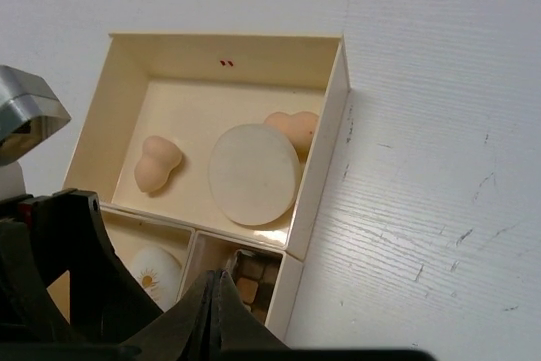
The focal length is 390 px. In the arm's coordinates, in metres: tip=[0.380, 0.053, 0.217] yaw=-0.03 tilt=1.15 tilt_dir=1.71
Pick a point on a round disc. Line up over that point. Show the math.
Round disc: at (255, 167)
Where the gripper would land: (310, 307)
Error right in the image ≈ -0.034 m
Error up in the image ≈ 0.116 m
Image right, in the arm's axes = (cos(yaw), sin(yaw)) = (cos(-0.03), sin(-0.03)) = (1.000, -0.030)
Image up, in the arm's axes = (-sin(yaw), cos(yaw)) = (0.030, 1.000)
Move = error right × image right + error up × image up = -0.034 × (1.000, -0.030) + 0.116 × (0.030, 1.000) = (-0.031, 0.117) m
Goal = tip + move = (0.380, 0.053) + (-0.031, 0.117) = (0.349, 0.170) m
Length of the move = √((-0.031)² + 0.117²) = 0.121 m
Lined up already (within 0.02 m)? 0.121 ≥ 0.02, so no
